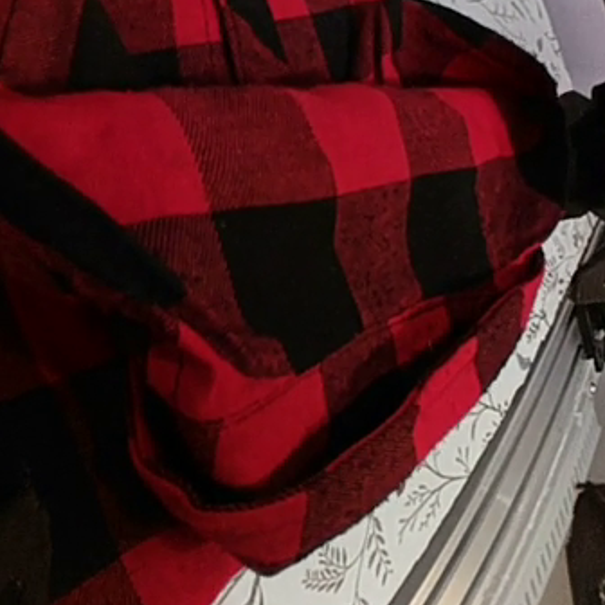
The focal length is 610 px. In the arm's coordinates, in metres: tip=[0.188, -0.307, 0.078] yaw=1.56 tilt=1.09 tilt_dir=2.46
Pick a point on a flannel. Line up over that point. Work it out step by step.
Flannel: at (146, 216)
Spot straight below the gripper: (277, 522)
Error right in the image ≈ -0.021 m
Error up in the image ≈ 0.054 m
Image right, in the arm's axes = (cos(yaw), sin(yaw)) = (cos(1.56), sin(1.56)) = (0.011, 1.000)
Image up, in the arm's axes = (-sin(yaw), cos(yaw)) = (-1.000, 0.011)
Move = error right * image right + error up * image up = -0.021 * (0.011, 1.000) + 0.054 * (-1.000, 0.011) = (-0.054, -0.020) m
Target = tip + move = (0.188, -0.307) + (-0.054, -0.020) = (0.134, -0.327) m
Distance to move = sqrt((-0.054)^2 + (-0.020)^2) = 0.058 m
Lined up before the move (within 0.02 m)? 0.058 >= 0.02, so no
